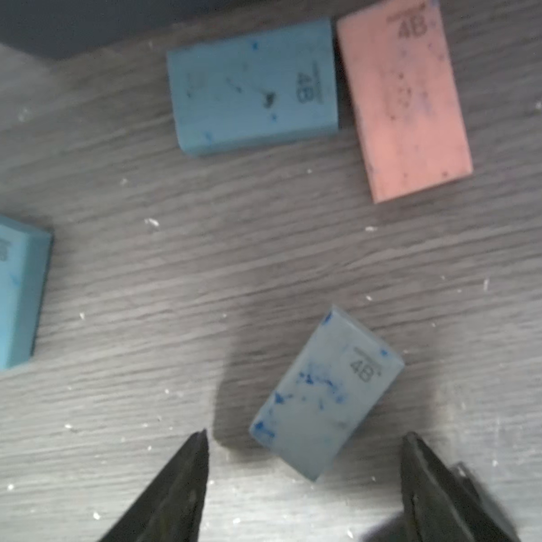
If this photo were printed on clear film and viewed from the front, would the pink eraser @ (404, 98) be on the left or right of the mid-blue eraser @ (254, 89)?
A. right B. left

A

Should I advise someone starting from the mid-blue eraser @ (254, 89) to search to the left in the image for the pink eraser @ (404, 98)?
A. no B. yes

A

